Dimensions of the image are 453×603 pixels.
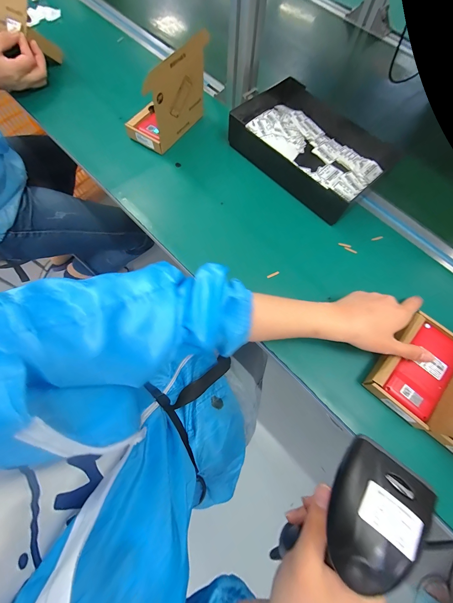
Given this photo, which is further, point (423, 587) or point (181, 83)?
point (423, 587)

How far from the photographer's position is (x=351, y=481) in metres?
0.193

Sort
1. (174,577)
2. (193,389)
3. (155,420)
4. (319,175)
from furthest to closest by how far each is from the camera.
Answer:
1. (319,175)
2. (193,389)
3. (155,420)
4. (174,577)

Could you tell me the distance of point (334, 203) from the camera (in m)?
0.386

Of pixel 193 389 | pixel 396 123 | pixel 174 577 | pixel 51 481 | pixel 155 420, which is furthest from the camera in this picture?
pixel 396 123

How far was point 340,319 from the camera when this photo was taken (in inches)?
11.52

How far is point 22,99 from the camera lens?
502 millimetres

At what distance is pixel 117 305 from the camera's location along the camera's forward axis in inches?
8.82

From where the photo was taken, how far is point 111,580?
16.7 cm

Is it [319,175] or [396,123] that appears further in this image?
[396,123]

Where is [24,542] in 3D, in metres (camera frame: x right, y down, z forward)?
(-0.113, 0.135, 0.142)

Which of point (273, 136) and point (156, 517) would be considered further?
point (273, 136)

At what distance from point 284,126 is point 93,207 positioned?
55.2 cm

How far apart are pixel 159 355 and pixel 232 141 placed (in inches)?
15.62

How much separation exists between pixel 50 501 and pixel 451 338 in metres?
0.460

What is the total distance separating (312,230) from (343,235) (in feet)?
0.163

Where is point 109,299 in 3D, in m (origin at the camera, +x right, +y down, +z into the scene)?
(-0.102, -0.002, 0.223)

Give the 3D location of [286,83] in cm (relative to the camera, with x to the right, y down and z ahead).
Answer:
(10.9, -39.5, 46.1)

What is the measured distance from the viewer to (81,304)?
0.212 m

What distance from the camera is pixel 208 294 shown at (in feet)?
0.856

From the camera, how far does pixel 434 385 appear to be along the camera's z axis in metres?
0.321

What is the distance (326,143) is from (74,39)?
0.620m

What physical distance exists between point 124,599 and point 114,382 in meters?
0.141
